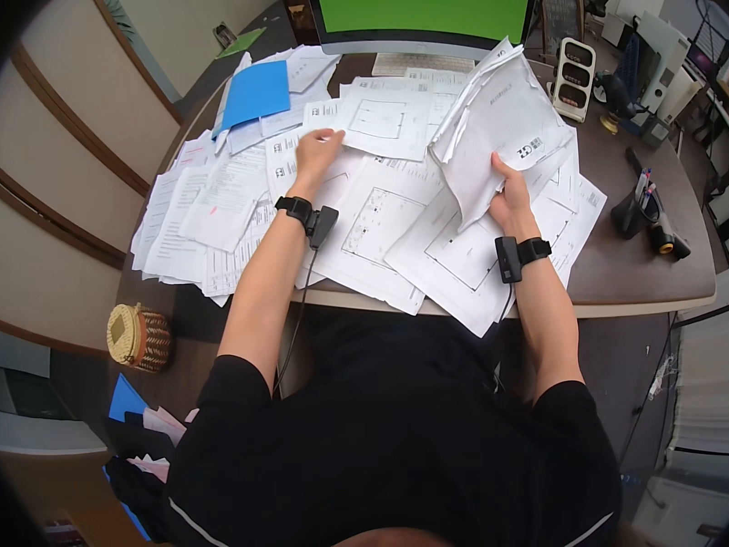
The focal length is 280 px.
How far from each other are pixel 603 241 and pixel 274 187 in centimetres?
68.5

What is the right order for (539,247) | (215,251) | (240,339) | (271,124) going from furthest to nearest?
1. (271,124)
2. (215,251)
3. (539,247)
4. (240,339)

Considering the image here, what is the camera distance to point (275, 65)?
0.675 m

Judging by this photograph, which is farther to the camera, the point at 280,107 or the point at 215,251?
the point at 280,107

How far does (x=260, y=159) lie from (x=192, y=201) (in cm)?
18.7

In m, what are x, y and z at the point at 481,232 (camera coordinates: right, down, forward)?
(0.199, -0.070, 0.445)

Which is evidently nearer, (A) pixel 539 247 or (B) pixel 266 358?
(B) pixel 266 358

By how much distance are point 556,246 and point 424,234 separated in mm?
251

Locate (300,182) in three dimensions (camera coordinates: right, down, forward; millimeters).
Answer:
(-103, -143, 418)

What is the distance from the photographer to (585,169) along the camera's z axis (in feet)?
1.464

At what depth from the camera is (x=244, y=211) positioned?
515 mm

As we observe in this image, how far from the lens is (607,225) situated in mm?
412

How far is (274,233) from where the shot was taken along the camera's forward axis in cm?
38.1

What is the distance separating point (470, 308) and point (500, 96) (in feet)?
1.148

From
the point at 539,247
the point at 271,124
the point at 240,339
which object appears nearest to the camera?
the point at 240,339

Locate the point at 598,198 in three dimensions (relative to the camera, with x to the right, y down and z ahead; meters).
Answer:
(0.497, -0.158, 0.423)

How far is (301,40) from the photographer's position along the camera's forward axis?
1567 mm

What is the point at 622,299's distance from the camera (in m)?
0.395

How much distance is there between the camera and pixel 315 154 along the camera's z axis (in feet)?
1.435

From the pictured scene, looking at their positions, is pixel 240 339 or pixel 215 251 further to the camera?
pixel 215 251

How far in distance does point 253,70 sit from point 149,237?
598 mm

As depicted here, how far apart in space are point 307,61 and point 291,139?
1.186 ft

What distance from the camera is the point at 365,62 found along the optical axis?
0.617m
